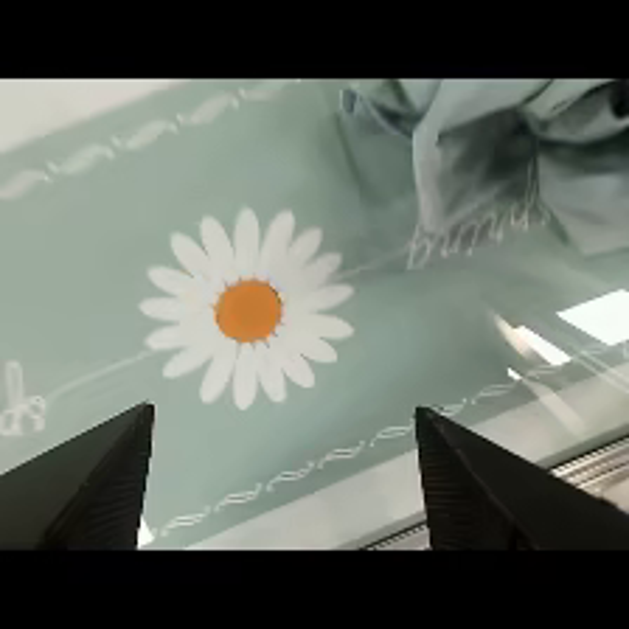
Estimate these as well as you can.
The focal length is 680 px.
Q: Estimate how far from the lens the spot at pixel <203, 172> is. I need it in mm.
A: 354
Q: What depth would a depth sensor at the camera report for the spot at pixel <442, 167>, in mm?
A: 376
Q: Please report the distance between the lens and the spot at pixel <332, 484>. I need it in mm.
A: 428
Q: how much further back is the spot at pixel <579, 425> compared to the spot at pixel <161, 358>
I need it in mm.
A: 73
